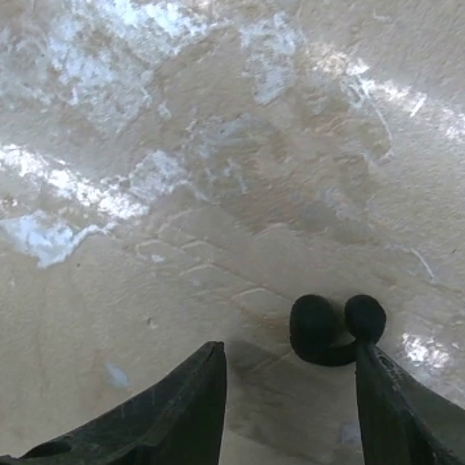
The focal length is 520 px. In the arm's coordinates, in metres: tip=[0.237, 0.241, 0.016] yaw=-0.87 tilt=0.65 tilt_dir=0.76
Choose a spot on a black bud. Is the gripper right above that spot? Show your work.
Black bud: at (314, 326)
Spot straight below the gripper: (290, 348)
Gap right in the picture ~ 0.007 m
Gap up in the picture ~ 0.008 m
Picture right, in the arm's axes = (cos(yaw), sin(yaw)) = (cos(-0.87), sin(-0.87)) = (0.645, -0.764)
Picture up, in the arm's axes = (-sin(yaw), cos(yaw)) = (0.764, 0.645)
Move = gap right * picture right + gap up * picture up = 0.007 * (0.645, -0.764) + 0.008 * (0.764, 0.645) = (0.011, 0.000) m
Target = tip + move = (0.237, 0.241) + (0.011, 0.000) = (0.248, 0.241) m
Distance to move = sqrt(0.011**2 + 0.000**2) = 0.011 m
Lined up (within 0.02 m)? 0.011 < 0.02, so yes
